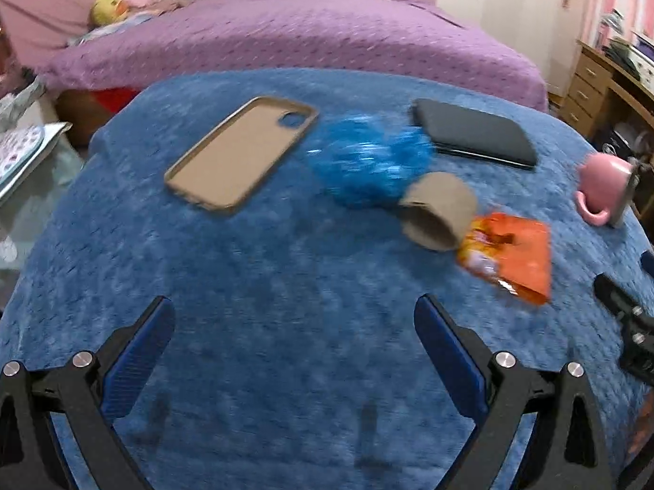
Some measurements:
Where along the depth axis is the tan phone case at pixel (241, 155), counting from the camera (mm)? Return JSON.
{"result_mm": 243}
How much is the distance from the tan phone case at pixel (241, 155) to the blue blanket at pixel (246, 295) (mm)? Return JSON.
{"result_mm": 126}
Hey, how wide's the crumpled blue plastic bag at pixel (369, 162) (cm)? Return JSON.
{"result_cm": 6.3}
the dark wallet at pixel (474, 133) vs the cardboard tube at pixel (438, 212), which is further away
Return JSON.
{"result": "dark wallet"}
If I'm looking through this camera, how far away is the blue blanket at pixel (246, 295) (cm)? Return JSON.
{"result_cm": 16.4}
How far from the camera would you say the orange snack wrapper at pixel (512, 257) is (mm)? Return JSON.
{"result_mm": 162}
